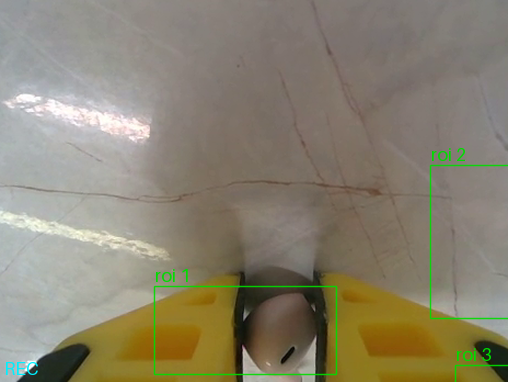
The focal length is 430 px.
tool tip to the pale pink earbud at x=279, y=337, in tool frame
Travel 0.0 inches right, 0.1 inches down and 0.3 inches back.
